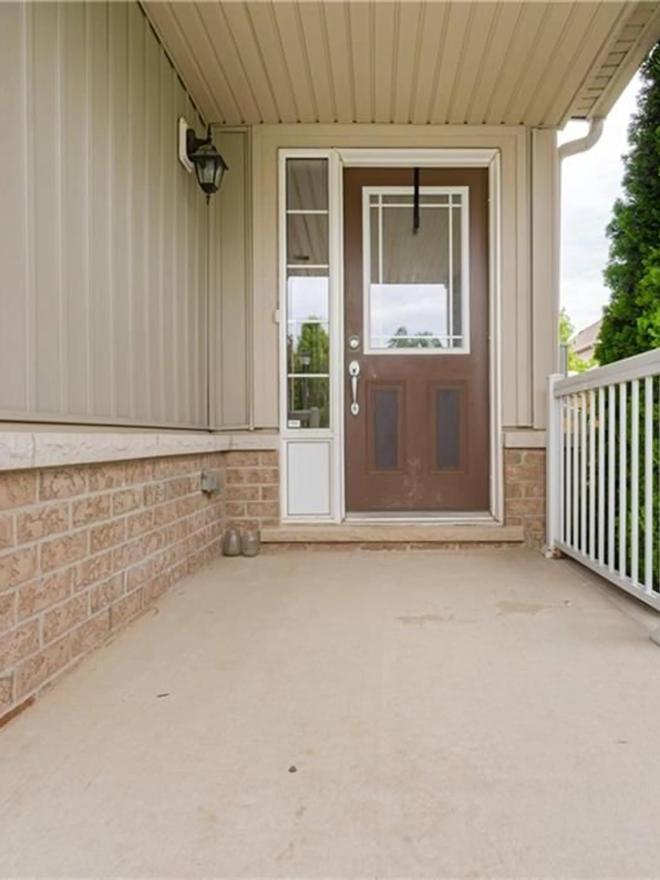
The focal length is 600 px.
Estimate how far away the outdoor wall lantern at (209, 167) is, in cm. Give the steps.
Edge pixels: (187, 128), (215, 193)
Physical size ≈ 34.8 cm
Apparent size = √((215 - 187)² + (193 - 128)²) = 71 px
Distance from the camera = focal length · physical size / apparent size = 600 · 34.8 / 71 = 294.1 cm
